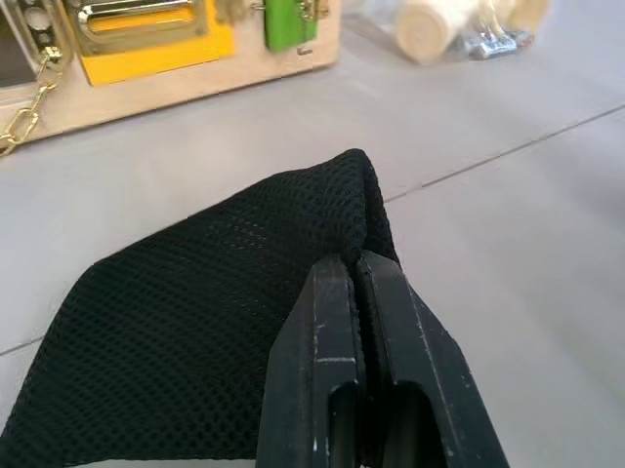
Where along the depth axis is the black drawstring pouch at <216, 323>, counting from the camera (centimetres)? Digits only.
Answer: 11.6
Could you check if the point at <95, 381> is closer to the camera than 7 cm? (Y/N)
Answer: N
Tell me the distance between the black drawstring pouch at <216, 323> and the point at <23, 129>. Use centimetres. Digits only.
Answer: 17.8
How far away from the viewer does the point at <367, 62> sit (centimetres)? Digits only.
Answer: 32.0
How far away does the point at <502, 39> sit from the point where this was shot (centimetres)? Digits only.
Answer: 33.4
